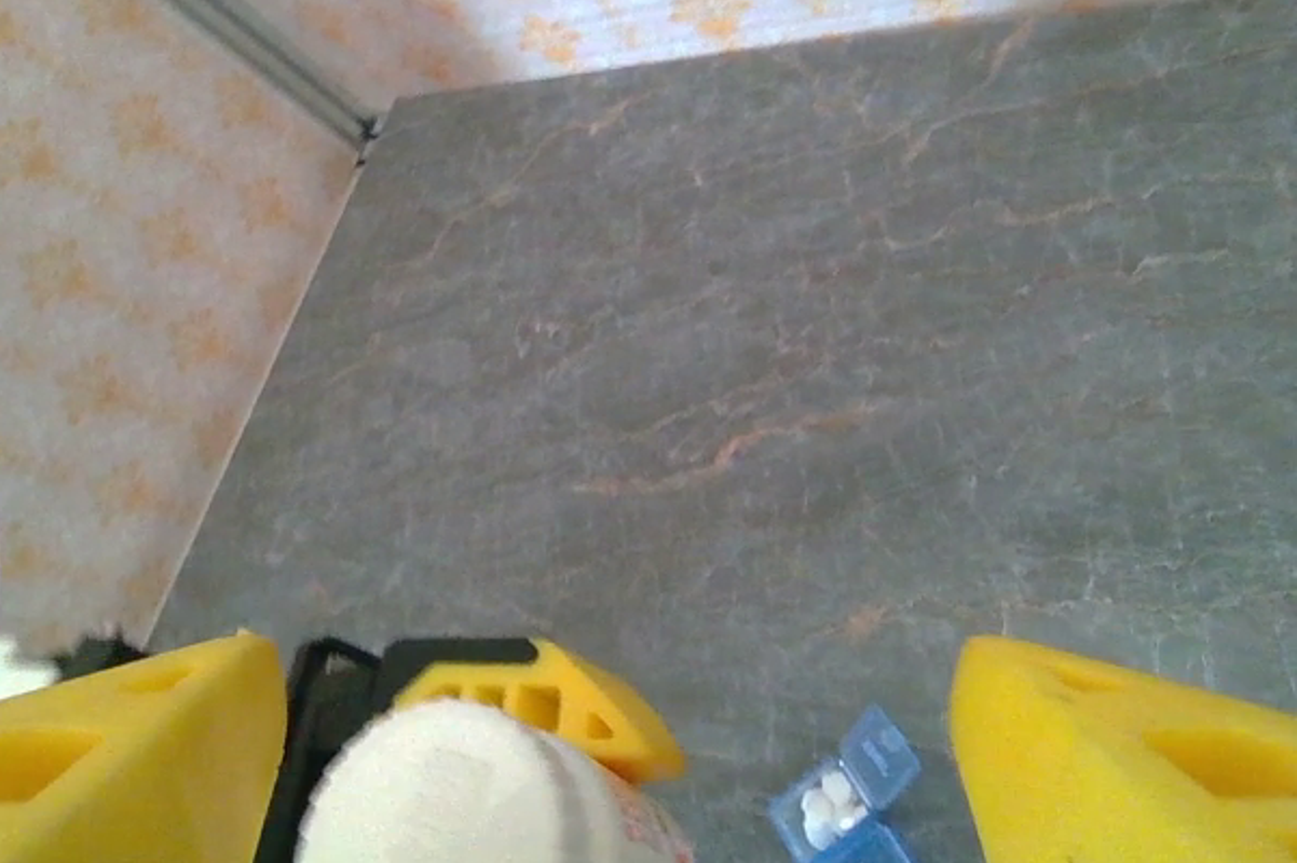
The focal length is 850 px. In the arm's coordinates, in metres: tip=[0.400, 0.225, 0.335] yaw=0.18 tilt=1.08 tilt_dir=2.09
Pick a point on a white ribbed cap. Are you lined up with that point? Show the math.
White ribbed cap: at (449, 792)
Where the gripper would land, going straight down: (1042, 796)
Gap right in the picture ≈ -0.041 m
Gap up in the picture ≈ -0.010 m
Picture right, in the arm's axes = (cos(yaw), sin(yaw)) = (cos(0.18), sin(0.18)) = (0.984, 0.179)
Picture up, in the arm's axes = (-sin(yaw), cos(yaw)) = (-0.179, 0.984)
Move = gap right × picture right + gap up × picture up = -0.041 × (0.984, 0.179) + (-0.010) × (-0.179, 0.984) = (-0.039, -0.017) m
Goal = tip + move = (0.400, 0.225) + (-0.039, -0.017) = (0.361, 0.208) m
Length of the move = √((-0.039)² + (-0.017)²) = 0.043 m
Lined up (within 0.02 m)? 0.043 ≥ 0.02, so no
